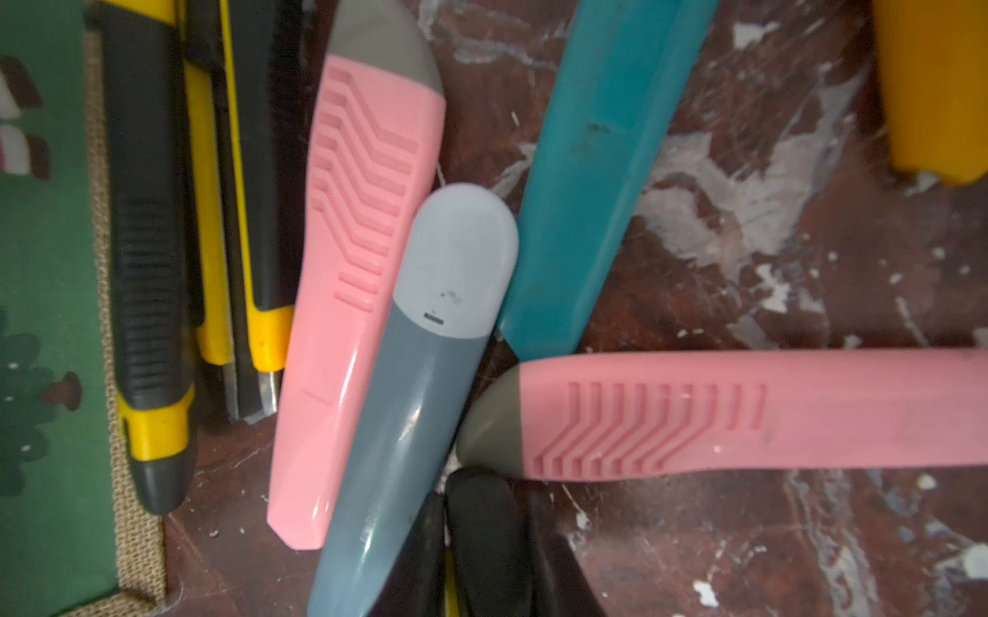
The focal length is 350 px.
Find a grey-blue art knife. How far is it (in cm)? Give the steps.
Position in the image: (427, 384)
Edges: (366, 393), (459, 419)
Size in the image = √((459 − 366)² + (419 − 393)²) = 97 px
Physical size ≈ 2.7 cm
Distance from the camera = focal length × physical size ÷ size in the image = 350 × 2.7 ÷ 97 = 9.7 cm
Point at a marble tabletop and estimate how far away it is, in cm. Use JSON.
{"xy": [801, 533], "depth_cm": 9.7}
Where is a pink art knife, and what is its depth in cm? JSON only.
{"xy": [749, 422], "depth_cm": 8.2}
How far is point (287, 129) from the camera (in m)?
0.095
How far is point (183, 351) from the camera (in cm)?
9.8
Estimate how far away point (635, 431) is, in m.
0.086
